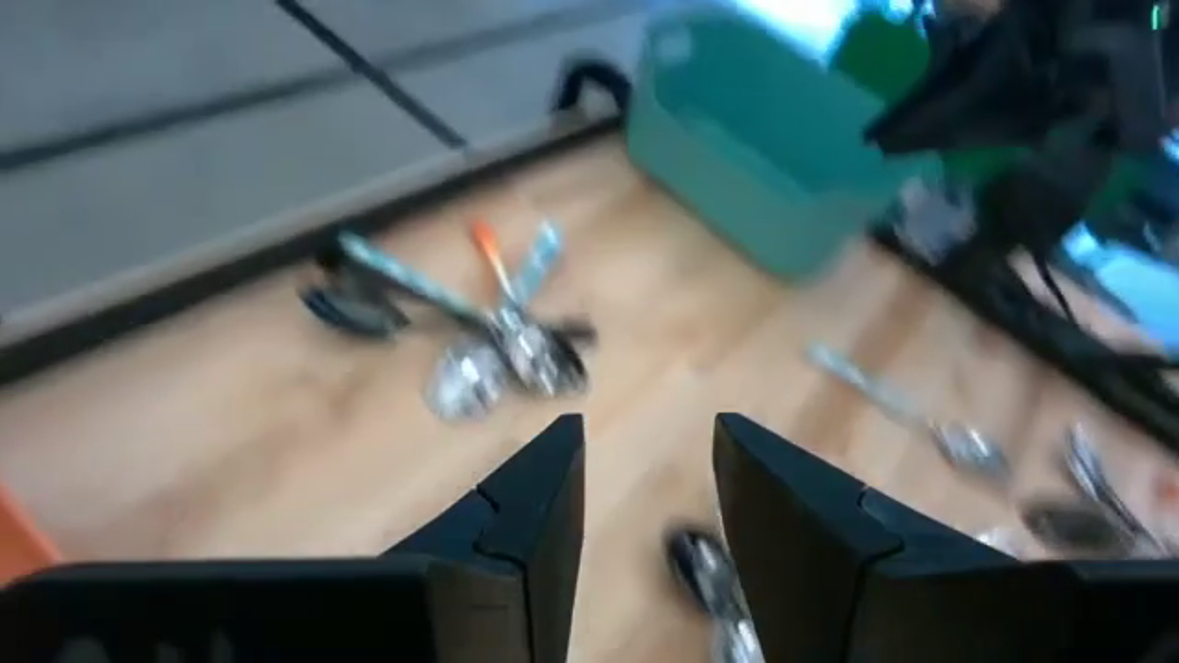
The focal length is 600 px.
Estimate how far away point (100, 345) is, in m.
0.345
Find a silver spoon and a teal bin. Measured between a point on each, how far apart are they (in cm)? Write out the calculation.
Silver spoon: at (971, 453), depth ≈ 49.0 cm
Teal bin: at (747, 120), depth ≈ 67.0 cm
Difference in the image plane ≈ 36.9 cm
Depth difference = 67.0 − 49.0 = 18.0 cm
Straight-line distance = √(difference in the image plane² + depth difference²) = √(36.9² + 18.0²) = 41.1 cm
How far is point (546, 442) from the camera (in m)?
0.091
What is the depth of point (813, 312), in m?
0.547
